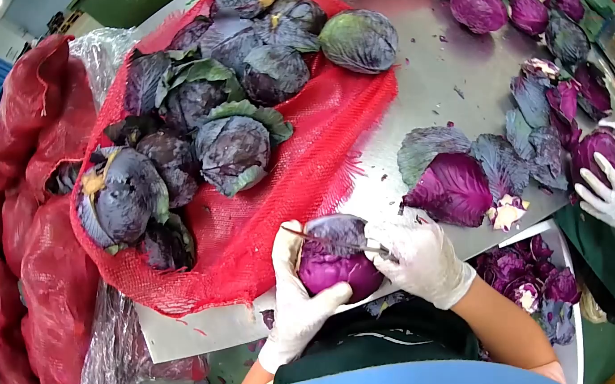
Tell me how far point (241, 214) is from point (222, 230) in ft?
0.164

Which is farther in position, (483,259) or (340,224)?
(483,259)

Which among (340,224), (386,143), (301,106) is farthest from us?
(301,106)

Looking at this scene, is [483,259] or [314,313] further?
[483,259]

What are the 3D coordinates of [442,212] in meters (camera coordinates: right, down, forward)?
(0.215, 0.028, 0.404)

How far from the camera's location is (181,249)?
0.478 meters

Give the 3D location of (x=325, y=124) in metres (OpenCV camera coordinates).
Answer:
(0.031, -0.121, 0.476)

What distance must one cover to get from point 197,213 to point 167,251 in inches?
4.44

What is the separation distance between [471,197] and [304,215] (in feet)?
0.888

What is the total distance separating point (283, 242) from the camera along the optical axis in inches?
13.25

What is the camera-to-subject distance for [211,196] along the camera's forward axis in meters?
0.521

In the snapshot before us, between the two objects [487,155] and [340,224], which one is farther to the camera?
[487,155]

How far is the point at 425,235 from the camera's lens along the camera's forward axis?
25.8cm

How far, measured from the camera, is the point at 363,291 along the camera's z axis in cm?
32.0

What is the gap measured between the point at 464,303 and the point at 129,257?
19.33 inches

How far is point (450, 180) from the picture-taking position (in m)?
0.395

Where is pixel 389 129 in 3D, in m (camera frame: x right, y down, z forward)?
(0.145, -0.115, 0.471)

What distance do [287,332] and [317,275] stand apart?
0.083 metres

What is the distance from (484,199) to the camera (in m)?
0.357

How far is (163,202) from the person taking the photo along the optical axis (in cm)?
40.3

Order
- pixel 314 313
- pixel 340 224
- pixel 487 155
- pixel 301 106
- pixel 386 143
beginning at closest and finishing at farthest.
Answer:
pixel 314 313 → pixel 340 224 → pixel 487 155 → pixel 386 143 → pixel 301 106

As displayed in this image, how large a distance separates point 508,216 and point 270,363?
1.384 feet

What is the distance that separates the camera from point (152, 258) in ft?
1.320
